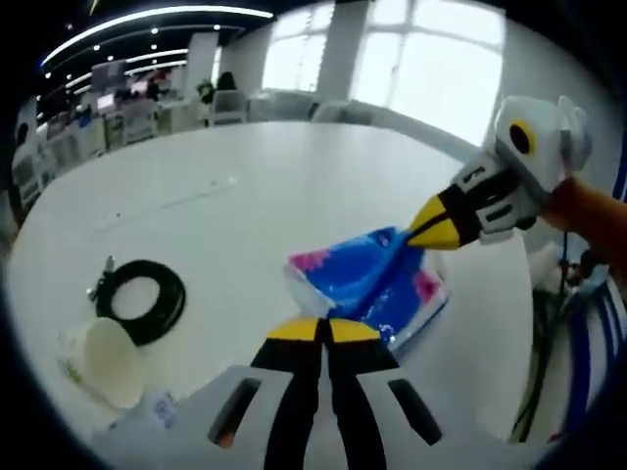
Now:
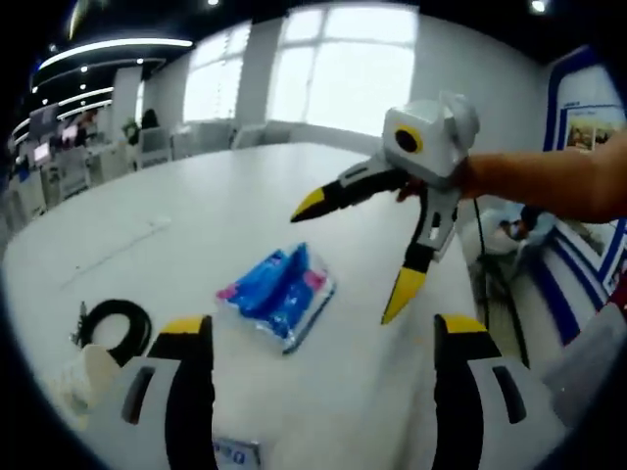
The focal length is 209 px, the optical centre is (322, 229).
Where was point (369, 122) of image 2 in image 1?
[453, 121]
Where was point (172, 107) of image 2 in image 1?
[251, 73]
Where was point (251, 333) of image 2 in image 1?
hidden
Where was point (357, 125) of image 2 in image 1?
[440, 121]
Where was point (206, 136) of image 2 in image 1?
[284, 105]
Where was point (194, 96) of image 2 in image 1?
[274, 66]
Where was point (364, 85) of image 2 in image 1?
[451, 81]
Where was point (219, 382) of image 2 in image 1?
hidden
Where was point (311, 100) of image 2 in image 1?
[396, 87]
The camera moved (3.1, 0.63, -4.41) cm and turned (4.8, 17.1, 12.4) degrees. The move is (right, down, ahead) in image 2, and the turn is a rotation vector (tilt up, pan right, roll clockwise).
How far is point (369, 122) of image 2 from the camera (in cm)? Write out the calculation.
Match in image 1: (453, 121)
Lens distortion: too large to triangulate
Depth by eye ≈ 199.7 cm
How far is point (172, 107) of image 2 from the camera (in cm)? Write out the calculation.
Match in image 1: (251, 73)
Lens distortion: too large to triangulate
Depth by eye ≈ 313.0 cm
